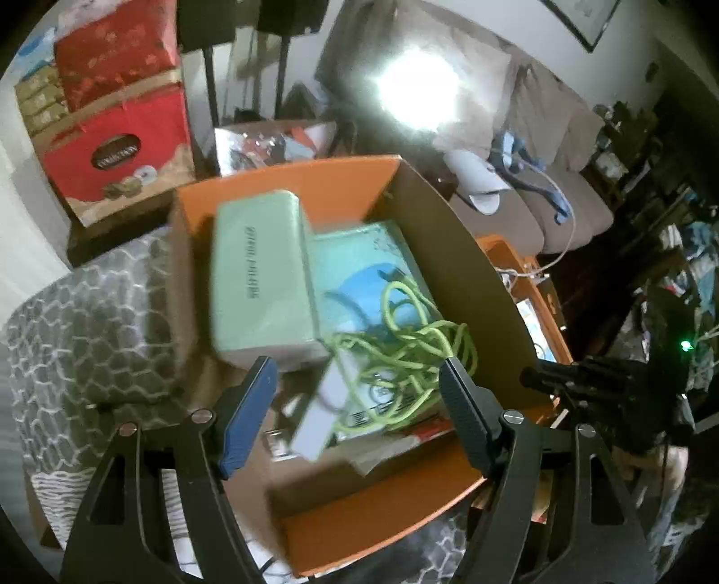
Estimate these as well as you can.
(1) Check the photo: how much farther is point 352,272 than point 352,413?
Solution: 6.3 centimetres
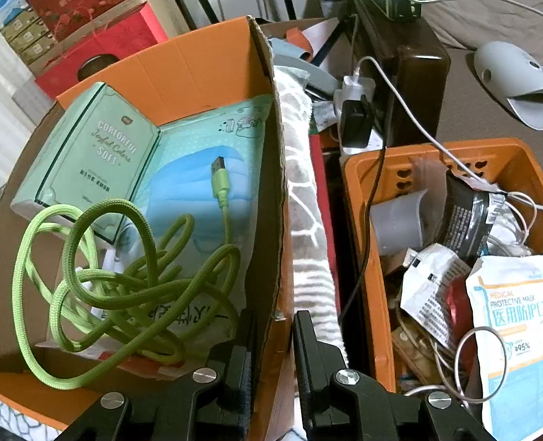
(2) Check the photo: how much farther is point 361,263 than point 174,397?
Solution: 19.9 centimetres
